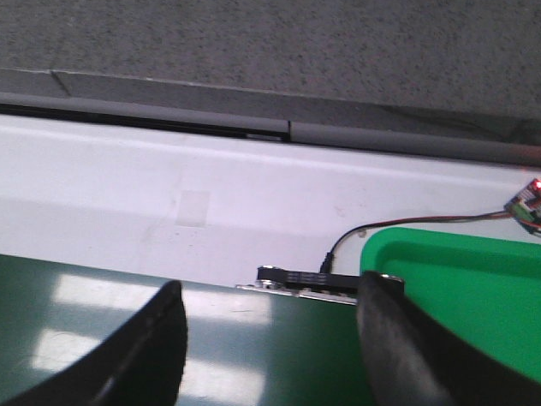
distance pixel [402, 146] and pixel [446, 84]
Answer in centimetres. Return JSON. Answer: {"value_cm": 8.7}
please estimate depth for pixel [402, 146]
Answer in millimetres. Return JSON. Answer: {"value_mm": 441}
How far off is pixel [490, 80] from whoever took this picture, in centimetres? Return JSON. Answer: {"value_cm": 36.6}
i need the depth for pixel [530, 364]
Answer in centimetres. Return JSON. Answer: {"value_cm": 35.9}
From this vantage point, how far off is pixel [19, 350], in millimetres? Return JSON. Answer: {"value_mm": 316}
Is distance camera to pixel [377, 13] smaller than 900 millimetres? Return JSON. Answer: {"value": true}
